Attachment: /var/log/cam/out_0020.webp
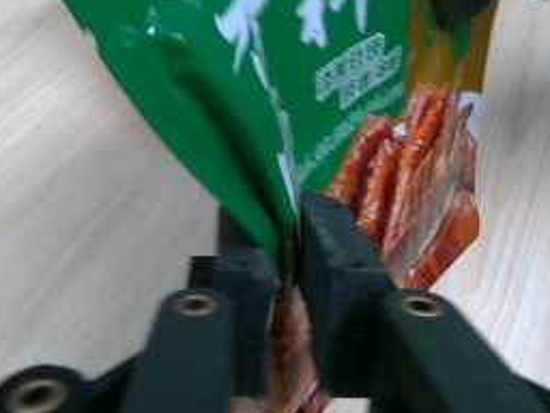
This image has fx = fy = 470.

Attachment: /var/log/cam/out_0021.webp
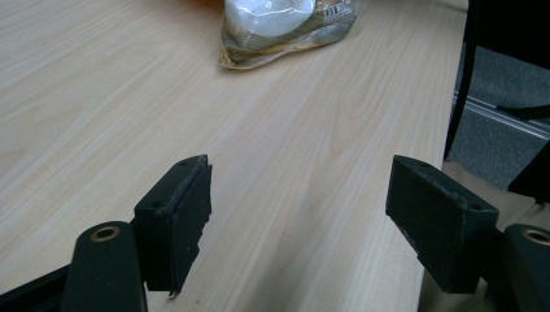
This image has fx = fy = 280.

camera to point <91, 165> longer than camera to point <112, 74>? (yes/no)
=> No
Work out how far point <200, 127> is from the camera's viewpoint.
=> Roughly 0.189 m
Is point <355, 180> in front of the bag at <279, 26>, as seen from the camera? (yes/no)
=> Yes
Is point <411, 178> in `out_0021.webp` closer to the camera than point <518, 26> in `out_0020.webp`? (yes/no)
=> Yes
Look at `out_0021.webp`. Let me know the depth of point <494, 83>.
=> Roughly 1.262 m
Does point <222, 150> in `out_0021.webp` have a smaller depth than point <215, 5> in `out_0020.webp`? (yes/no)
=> No
